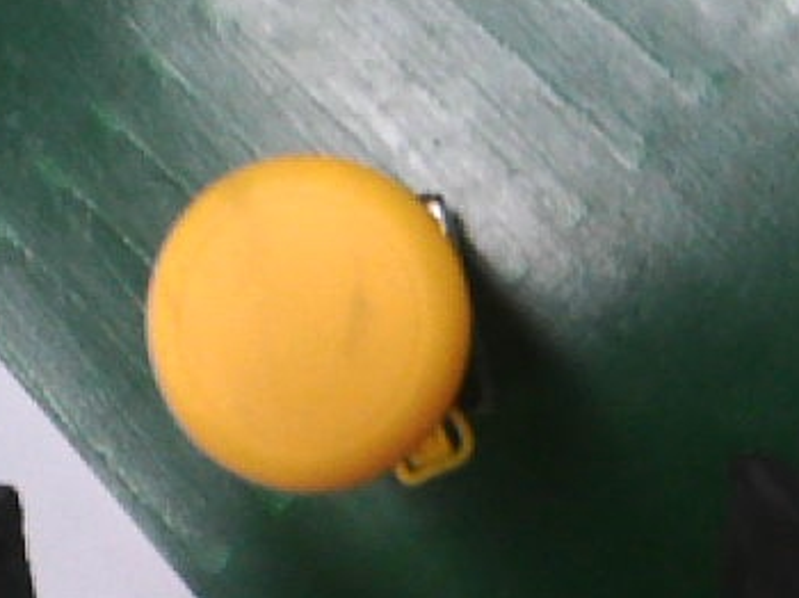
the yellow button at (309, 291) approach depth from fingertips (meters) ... 0.02
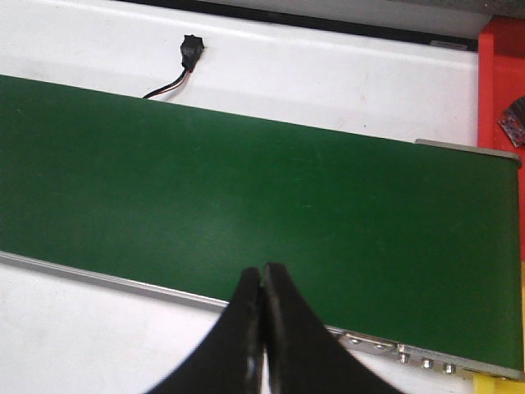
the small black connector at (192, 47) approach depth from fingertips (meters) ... 0.37
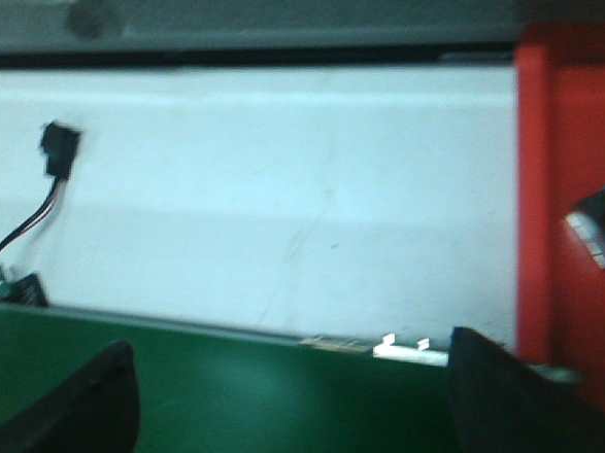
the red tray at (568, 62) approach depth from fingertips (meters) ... 0.19
